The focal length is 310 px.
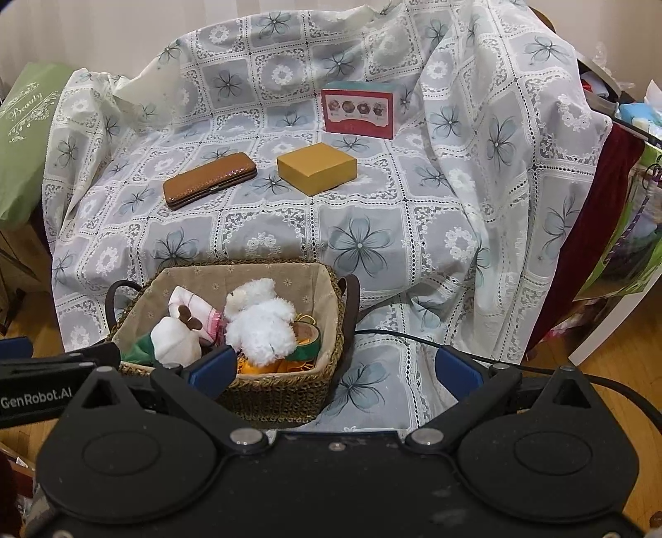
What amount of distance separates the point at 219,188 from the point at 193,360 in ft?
0.902

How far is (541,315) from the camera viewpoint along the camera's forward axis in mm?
381

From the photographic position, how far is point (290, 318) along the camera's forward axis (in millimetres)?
288

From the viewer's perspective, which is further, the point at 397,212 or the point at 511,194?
the point at 397,212

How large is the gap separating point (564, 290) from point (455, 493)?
42.9cm

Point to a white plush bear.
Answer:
[261, 321]

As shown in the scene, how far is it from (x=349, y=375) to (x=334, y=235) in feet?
0.531

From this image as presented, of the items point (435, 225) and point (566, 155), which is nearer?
point (566, 155)

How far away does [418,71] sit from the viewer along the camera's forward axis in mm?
518

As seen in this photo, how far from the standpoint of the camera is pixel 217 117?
61.5 centimetres

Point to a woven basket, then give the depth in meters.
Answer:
(281,393), 0.230 meters

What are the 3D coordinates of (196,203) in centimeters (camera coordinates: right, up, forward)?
(-20.9, 10.3, 41.1)

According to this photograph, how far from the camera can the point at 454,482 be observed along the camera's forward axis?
0.041m

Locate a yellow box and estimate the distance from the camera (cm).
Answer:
[317, 168], 40.0 cm

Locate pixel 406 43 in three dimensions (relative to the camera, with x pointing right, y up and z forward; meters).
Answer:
(0.133, 0.461, 0.483)

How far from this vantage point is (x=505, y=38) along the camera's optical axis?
303 millimetres

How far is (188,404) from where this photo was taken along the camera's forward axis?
0.062 m

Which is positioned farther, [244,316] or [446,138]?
[446,138]

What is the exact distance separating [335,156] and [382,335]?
0.258 metres

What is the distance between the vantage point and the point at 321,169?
39.8cm

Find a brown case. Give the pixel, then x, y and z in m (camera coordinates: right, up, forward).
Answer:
[209,180], at (-0.196, 0.140, 0.424)

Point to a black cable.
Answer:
(414,337)
